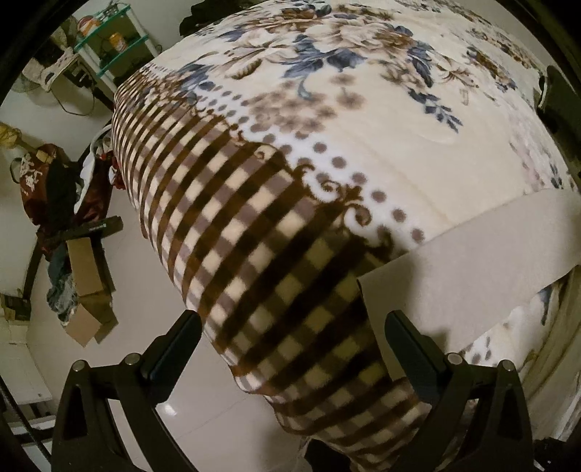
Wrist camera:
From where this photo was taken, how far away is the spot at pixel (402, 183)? 167 mm
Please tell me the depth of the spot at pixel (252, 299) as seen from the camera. 167 mm
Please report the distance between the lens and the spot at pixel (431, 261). 145 mm
